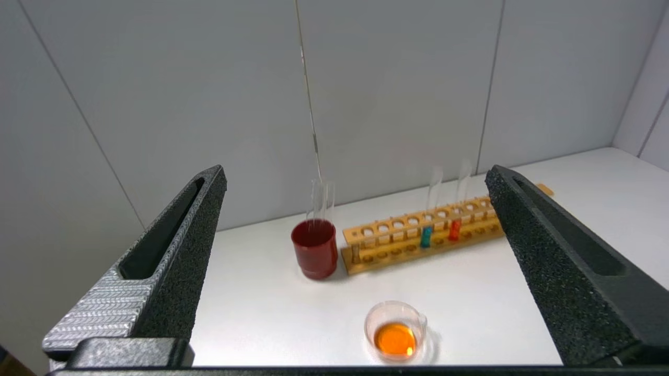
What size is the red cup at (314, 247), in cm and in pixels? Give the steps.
Real size ≈ 10.9 cm
Opposite edges: (312, 219), (317, 279)
Size in the image = √((317 - 312)² + (279 - 219)²) = 60 px
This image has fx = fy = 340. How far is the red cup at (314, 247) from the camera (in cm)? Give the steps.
Distance from the camera = focal length × real size / size in the image = 340 × 10.9 / 60 = 61.8 cm
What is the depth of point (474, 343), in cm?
49.8
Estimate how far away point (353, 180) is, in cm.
78.2
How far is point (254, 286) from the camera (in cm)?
63.3
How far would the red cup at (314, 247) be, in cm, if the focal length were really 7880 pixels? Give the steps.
Distance from the camera = focal length × real size / size in the image = 7880 × 10.9 / 60 = 1431.5 cm
